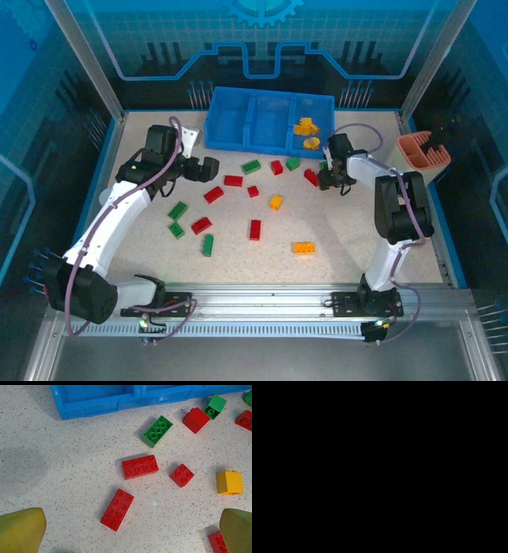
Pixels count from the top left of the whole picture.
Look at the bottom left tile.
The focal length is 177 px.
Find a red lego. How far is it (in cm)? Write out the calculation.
Position in the image: (117, 509)
Edges: (108, 527), (126, 492)
Apparent size = sqrt((126 - 108)**2 + (527 - 492)**2) = 39 px
True size ~ 6.3 cm
Depth = focal length * true size / apparent size = 177 * 6.3 / 39 = 28.6 cm
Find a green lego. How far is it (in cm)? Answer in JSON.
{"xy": [157, 430], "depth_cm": 35.9}
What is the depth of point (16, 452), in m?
0.33
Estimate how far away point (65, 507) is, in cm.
30.5
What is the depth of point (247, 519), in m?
0.07
